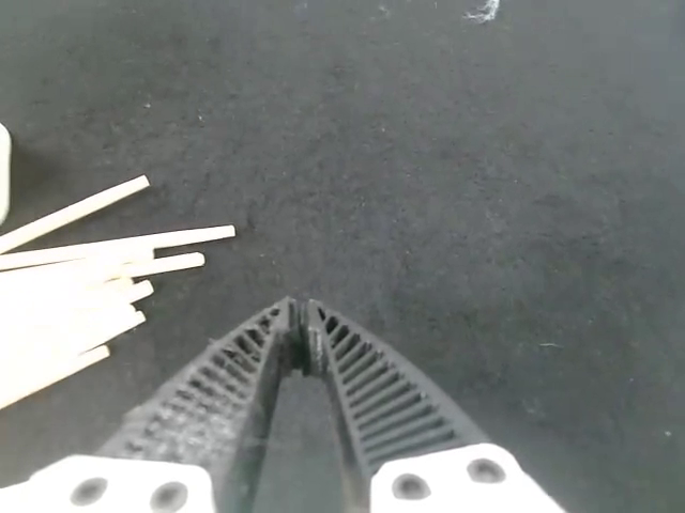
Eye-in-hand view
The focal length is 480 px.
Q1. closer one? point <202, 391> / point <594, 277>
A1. Point <202, 391>.

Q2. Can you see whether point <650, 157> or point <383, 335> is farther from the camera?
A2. Point <650, 157>.

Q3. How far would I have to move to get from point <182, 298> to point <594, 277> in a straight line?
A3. ~0.165 metres.

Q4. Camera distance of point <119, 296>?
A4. ~0.194 metres.

